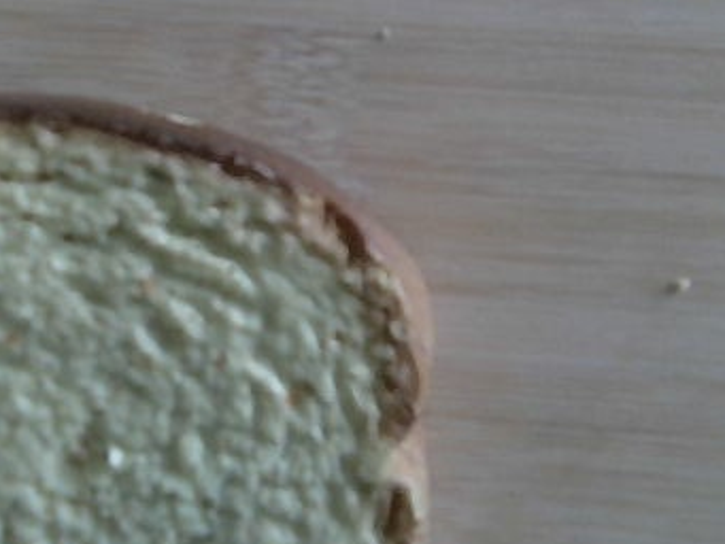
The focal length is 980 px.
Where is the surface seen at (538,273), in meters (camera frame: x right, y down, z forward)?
(0.026, 0.000, 0.149)

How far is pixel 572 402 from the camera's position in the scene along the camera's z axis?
151 mm

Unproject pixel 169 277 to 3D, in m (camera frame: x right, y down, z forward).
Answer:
(-0.026, 0.001, 0.131)

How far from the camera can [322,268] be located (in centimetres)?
13.1

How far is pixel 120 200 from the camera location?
0.13 metres

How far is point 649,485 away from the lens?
0.15 m

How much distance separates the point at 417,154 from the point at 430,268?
0.057 ft

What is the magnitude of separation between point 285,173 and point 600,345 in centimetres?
5.4

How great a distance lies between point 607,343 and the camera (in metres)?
0.15

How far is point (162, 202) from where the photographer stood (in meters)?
0.13

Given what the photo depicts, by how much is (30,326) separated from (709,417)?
0.325ft

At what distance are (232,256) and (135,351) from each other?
19mm

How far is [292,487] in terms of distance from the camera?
0.14m

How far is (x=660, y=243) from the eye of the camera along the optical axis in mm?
148

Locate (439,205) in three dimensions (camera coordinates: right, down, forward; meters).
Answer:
(0.011, -0.010, 0.147)

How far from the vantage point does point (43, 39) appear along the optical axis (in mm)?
144

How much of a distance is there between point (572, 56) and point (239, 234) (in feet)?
0.18
